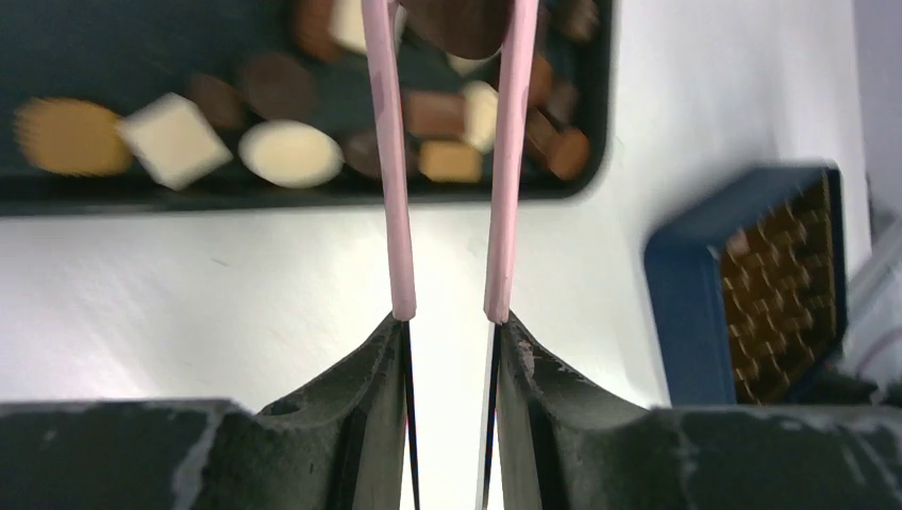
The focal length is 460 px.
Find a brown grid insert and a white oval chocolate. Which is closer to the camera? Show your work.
Brown grid insert: at (778, 254), depth ≈ 38.0 cm
White oval chocolate: at (289, 153), depth ≈ 20.6 cm
Comparison: 20.6 < 38.0
Answer: white oval chocolate
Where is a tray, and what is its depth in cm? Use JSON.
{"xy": [104, 52], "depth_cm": 18.3}
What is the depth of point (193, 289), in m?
0.211
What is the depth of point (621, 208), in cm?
34.2
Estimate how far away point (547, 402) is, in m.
0.075
